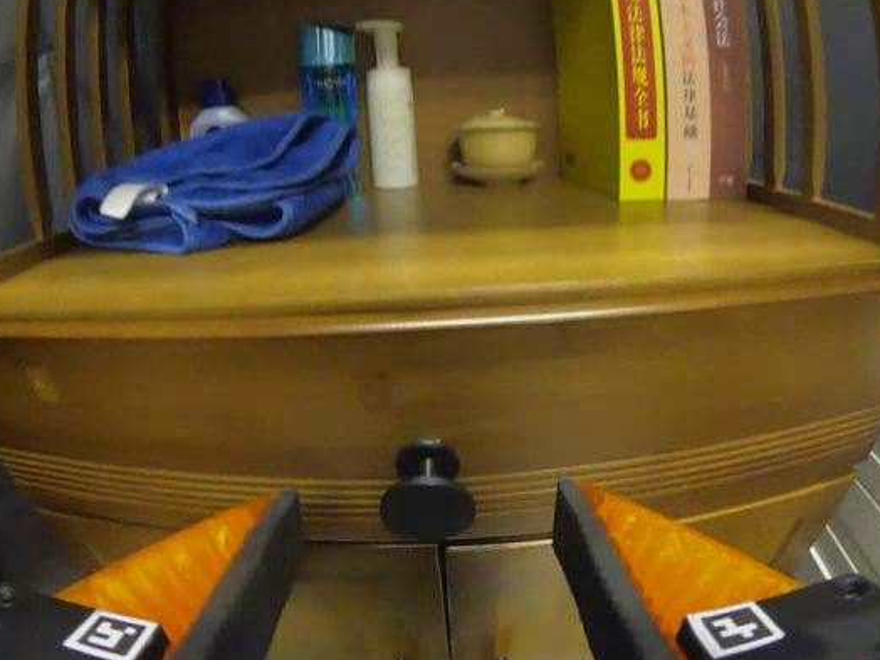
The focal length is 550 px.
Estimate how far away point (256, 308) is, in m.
0.225
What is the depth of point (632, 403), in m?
0.236
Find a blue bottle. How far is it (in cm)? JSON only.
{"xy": [330, 74], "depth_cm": 46.9}
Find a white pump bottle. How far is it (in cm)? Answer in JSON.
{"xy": [390, 106], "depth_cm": 49.6}
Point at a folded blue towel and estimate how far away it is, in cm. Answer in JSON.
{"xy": [217, 187], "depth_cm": 31.6}
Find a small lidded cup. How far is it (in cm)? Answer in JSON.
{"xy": [497, 145], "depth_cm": 47.1}
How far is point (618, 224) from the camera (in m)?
0.327
